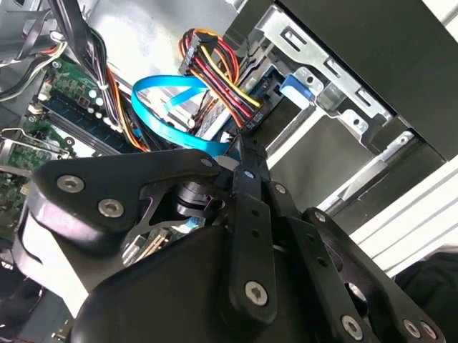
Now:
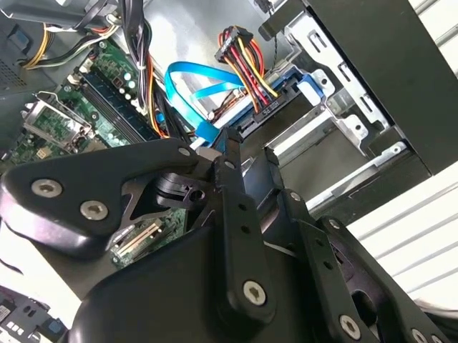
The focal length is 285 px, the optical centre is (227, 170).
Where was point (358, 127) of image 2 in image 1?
[356, 121]
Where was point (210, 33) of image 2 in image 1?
[170, 28]
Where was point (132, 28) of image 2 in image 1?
[80, 49]
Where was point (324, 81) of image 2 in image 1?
[310, 79]
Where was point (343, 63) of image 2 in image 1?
[330, 59]
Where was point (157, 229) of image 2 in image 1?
[163, 240]
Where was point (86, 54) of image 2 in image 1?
[42, 78]
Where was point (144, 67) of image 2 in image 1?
[106, 86]
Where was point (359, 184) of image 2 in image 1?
[367, 183]
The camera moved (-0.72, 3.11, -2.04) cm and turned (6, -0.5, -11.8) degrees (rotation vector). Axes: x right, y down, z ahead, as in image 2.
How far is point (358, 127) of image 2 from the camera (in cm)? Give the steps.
In image 1: (356, 121)
Lens distortion: small
Corrected for the turn = (356, 121) rotated by (-6, 0.5, 11.8) degrees = (362, 178)
Parallax in y = 178 - 127 = 51 px
Pixels from centre = 178 - 170 = 8 px
Depth = (focal length * move down - pixels from centre * move ahead) / parallax = (285 * 3.11 - 8 * (-2.04)) / 51 = (886.35 - (-16.32)) / 51 = 902.67 / 51 = 17.7 cm
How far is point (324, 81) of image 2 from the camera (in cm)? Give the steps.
In image 1: (310, 79)
Lens distortion: small
Corrected for the turn = (310, 79) rotated by (-6, 0.5, 11.8) degrees = (324, 129)
Parallax in y = 129 - 81 = 48 px
Pixels from centre = 129 - 170 = -41 px
Depth = (focal length * move down - pixels from centre * move ahead) / parallax = (285 * 3.11 - (-41) * (-2.04)) / 48 = (886.35 - 83.64) / 48 = 802.71 / 48 = 16.7 cm
